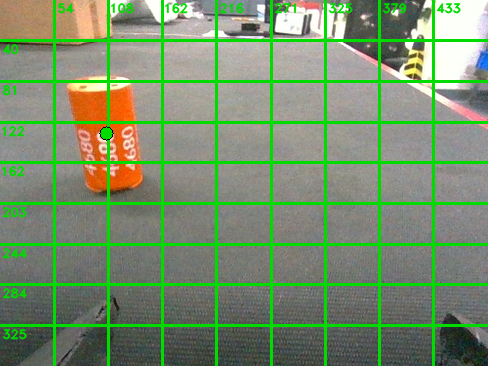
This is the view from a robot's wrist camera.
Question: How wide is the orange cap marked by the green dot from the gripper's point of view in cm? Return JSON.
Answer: {"value_cm": 4.4}

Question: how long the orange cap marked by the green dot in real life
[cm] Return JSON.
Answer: {"value_cm": 8.8}

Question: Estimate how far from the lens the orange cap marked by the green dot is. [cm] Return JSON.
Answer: {"value_cm": 28.6}

